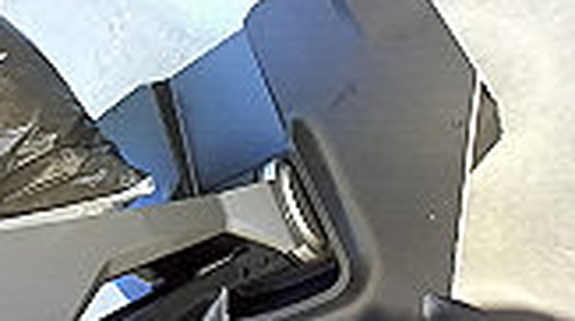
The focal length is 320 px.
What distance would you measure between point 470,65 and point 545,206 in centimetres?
35.2

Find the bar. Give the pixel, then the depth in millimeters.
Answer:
(167, 234), 212 millimeters

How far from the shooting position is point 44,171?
0.879 feet

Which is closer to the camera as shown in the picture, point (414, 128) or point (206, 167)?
point (414, 128)

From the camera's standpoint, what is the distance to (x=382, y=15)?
0.39m

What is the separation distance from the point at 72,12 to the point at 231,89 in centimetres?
89.4

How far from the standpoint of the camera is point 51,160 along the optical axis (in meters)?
0.27

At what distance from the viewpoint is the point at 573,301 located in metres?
0.54

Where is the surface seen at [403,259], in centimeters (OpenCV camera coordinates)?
(12.4, 10.6, 34.2)

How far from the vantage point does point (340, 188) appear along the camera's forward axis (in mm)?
361

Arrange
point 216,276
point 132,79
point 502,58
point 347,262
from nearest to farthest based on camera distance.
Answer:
point 216,276 → point 347,262 → point 502,58 → point 132,79

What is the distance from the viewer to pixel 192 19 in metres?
0.83

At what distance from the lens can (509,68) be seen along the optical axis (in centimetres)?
57.3

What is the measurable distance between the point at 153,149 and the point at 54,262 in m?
0.38

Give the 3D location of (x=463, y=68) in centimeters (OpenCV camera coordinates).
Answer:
(19.2, -10.0, 34.7)

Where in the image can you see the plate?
(396, 160)

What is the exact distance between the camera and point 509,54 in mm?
566

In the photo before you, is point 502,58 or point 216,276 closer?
point 216,276

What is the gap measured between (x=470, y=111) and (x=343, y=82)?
14.4 cm
